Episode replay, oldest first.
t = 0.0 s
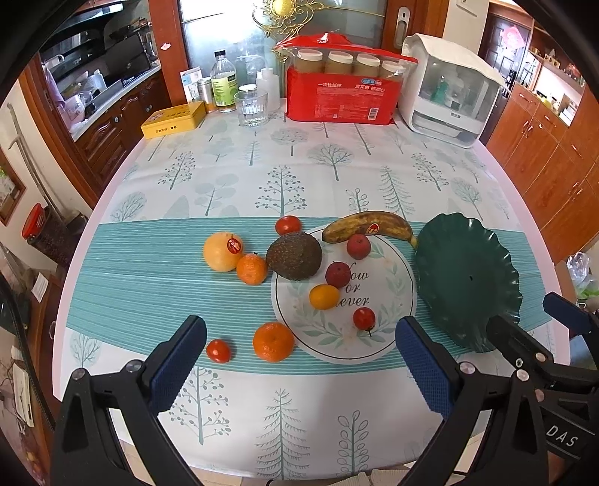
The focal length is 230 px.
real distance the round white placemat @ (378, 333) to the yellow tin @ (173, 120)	68 centimeters
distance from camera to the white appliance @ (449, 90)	39 centimeters
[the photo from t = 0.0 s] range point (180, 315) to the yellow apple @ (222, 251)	11 centimeters
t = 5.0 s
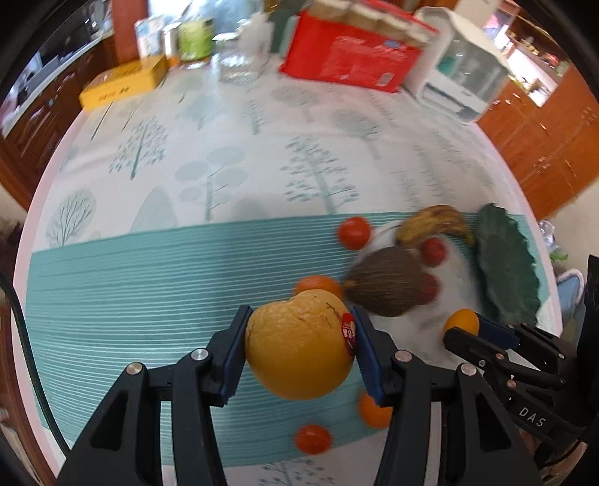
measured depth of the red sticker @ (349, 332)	9 centimeters
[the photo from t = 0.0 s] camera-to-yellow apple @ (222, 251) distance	28 centimeters
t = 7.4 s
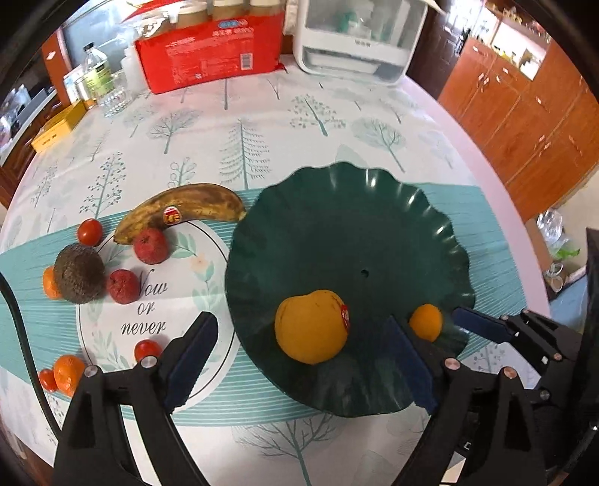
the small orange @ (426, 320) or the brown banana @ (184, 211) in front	the small orange
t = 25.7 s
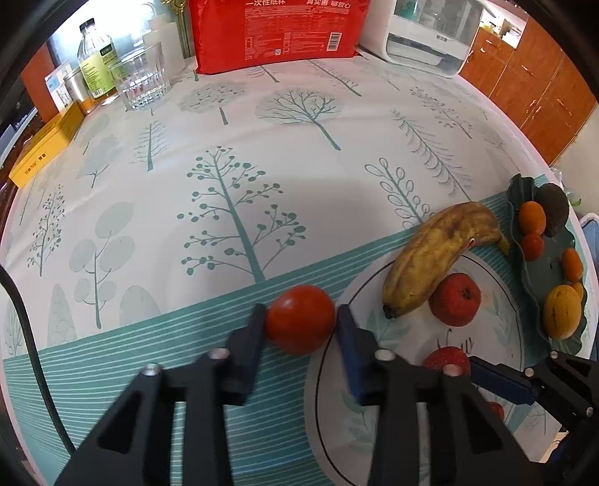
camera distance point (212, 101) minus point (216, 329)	9 centimeters
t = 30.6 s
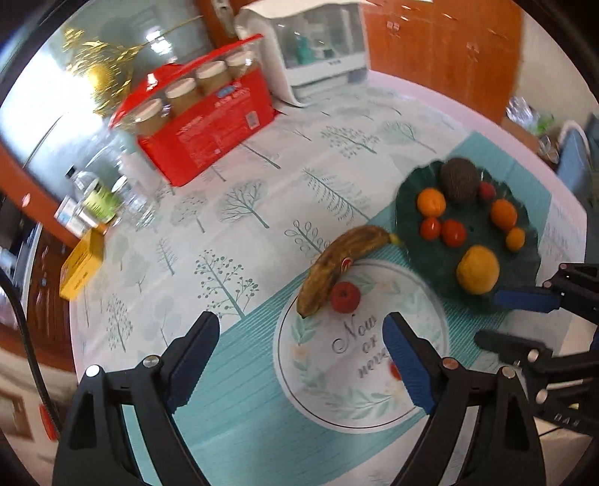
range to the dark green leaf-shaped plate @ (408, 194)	28 centimeters
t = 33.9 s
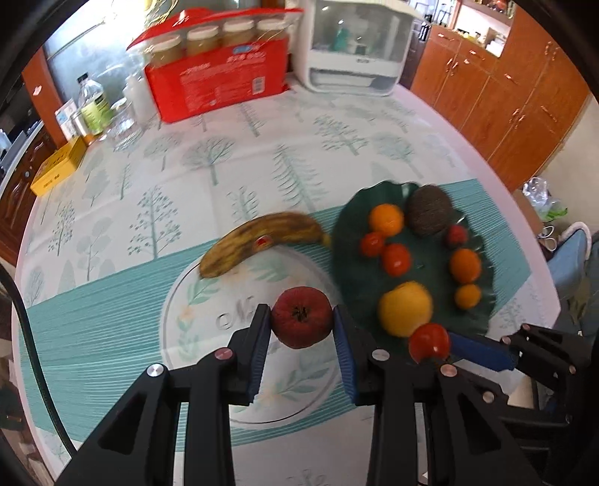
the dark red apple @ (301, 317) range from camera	11 centimeters
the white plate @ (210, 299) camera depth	23 centimeters
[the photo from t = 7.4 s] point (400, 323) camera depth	10 centimeters
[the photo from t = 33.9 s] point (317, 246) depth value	27 centimeters
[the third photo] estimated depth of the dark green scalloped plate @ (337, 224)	22 centimeters
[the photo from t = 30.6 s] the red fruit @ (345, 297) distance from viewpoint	24 centimeters
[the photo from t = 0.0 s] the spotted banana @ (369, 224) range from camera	32 centimeters
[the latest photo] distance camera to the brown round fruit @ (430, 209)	24 centimeters
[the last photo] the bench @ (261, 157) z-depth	33 centimeters
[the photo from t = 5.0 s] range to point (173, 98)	28 centimeters
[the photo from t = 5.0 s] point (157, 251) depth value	19 centimeters
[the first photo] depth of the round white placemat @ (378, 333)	27 centimeters
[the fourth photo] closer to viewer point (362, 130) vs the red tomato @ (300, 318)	the red tomato @ (300, 318)
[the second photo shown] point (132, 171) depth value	22 centimeters
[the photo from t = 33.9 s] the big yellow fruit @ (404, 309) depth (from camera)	19 centimeters
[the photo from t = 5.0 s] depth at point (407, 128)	36 centimeters
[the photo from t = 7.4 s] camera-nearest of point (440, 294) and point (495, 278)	point (440, 294)
